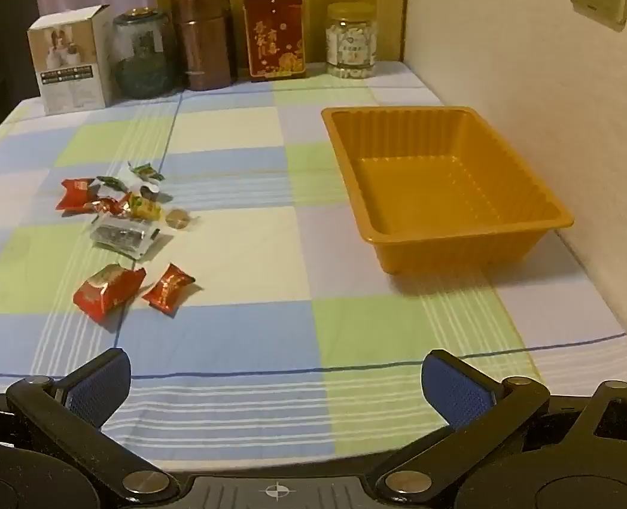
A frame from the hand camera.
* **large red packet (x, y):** column 109, row 291
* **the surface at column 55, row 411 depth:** 7.1 cm
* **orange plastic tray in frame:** yes
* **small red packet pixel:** column 169, row 288
